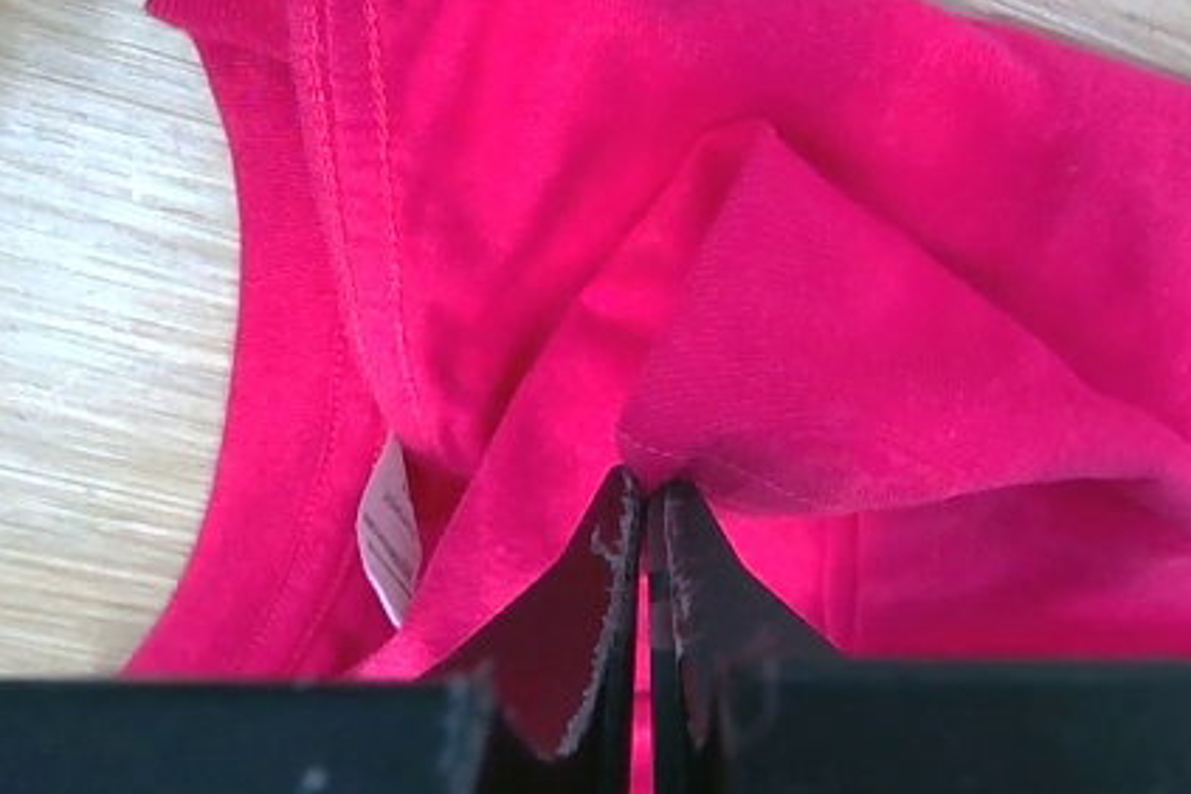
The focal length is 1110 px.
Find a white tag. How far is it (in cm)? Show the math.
Pixel: (387, 516)
Endpoints: (375, 463), (402, 624)
Size in the image = sqrt((402 - 375)^2 + (624 - 463)^2) = 163 px
True size ≈ 2.7 cm
Depth = focal length * true size / size in the image = 1110 * 2.7 / 163 = 18.4 cm
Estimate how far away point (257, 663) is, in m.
0.212
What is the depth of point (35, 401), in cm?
18.8
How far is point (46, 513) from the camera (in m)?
0.198
